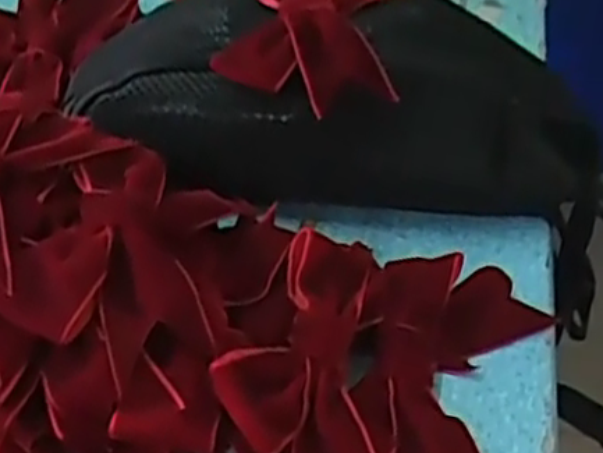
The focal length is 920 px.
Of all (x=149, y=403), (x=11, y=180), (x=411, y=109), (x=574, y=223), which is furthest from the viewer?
(x=574, y=223)

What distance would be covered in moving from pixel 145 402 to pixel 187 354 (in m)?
0.02

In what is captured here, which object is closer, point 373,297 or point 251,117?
point 373,297

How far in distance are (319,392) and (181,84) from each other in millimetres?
171

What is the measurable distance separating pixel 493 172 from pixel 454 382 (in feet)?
0.38

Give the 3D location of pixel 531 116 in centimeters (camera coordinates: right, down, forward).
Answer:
(11.4, -5.4, 45.5)

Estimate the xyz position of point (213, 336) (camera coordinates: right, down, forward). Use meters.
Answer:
(-0.034, 0.043, 0.357)

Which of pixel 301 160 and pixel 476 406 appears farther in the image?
pixel 301 160

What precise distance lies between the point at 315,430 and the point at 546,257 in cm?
16.3

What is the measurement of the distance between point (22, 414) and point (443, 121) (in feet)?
0.76

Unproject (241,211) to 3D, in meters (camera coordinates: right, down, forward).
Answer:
(-0.027, -0.007, 0.420)

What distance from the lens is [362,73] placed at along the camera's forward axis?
0.43 metres

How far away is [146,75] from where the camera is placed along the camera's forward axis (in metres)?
0.45

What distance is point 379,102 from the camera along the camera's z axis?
434mm

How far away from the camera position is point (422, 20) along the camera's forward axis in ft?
1.57

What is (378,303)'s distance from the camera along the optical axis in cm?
40.1

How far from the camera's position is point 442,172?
0.46 m

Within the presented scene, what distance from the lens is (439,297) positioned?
0.41 m

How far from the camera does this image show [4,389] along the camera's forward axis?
34.8 centimetres

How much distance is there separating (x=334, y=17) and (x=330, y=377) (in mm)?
186

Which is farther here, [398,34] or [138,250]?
[398,34]

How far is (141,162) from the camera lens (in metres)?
0.41

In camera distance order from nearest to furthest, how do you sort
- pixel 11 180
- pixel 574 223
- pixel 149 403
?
pixel 149 403 < pixel 11 180 < pixel 574 223
